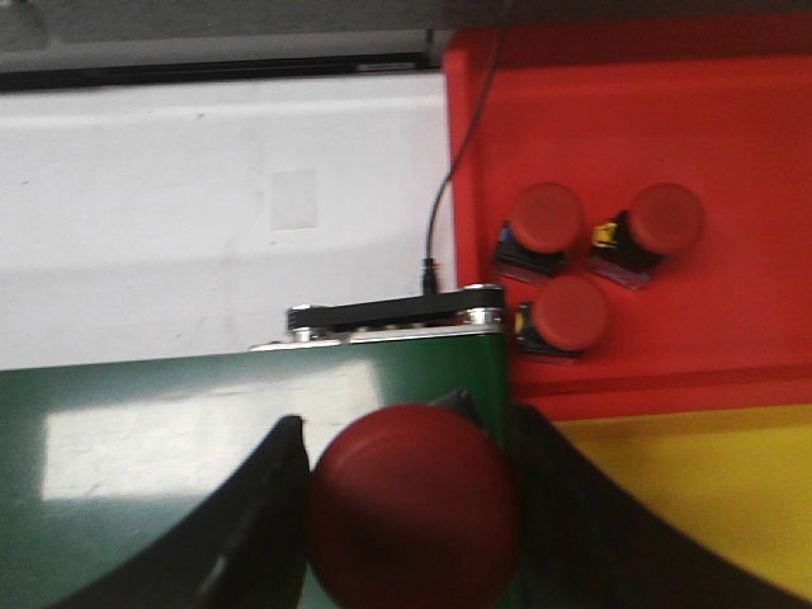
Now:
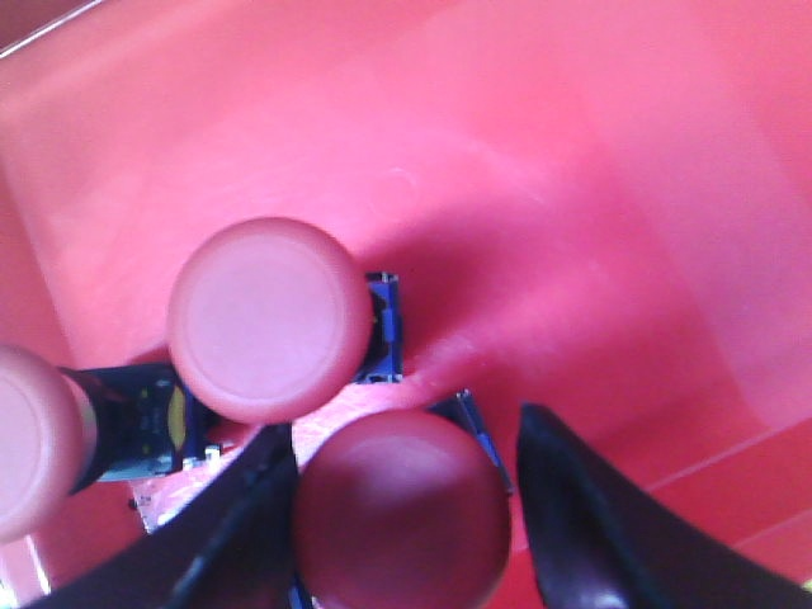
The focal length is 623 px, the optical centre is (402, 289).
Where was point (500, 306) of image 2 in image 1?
[692, 273]
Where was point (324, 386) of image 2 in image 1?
[681, 243]
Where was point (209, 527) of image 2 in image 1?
on the gripper
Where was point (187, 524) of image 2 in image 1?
on the gripper
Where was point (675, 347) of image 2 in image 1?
[765, 320]
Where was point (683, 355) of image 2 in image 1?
[768, 324]
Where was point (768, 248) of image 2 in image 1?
out of view
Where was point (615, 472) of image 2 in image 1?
on the gripper
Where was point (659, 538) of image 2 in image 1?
on the gripper
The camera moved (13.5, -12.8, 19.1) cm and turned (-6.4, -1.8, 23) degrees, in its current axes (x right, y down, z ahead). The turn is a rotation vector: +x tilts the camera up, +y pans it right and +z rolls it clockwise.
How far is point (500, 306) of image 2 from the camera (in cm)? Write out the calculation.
In image 1: (692, 273)
Lens distortion: small
With the camera's turn undone = (692, 273) rotated by (6.4, 1.8, -23) degrees = (677, 83)
Shift in y = 83 - 306 = -223 px
Pixels from centre = 83 - 289 = -206 px
Depth = (focal length · move down - pixels from centre · move ahead) / shift = (623 · (-12.8) - (-206) · 19.1) / (-223) = (-7974.4 - (-3934.6)) / (-223) = -4039.8 / (-223) = 18.1 cm
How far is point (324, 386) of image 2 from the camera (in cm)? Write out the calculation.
In image 1: (681, 243)
Lens distortion: small
With the camera's turn undone = (681, 243) rotated by (6.4, 1.8, -23) degrees = (656, 58)
Shift in x = 656 - 324 = 332 px
Pixels from centre = 656 - 402 = 254 px
Depth = (focal length · move right - pixels from centre · move ahead) / shift = (623 · 13.5 - 254 · 19.1) / 332 = (8410.5 - 4851.4) / 332 = 3559.1 / 332 = 10.7 cm
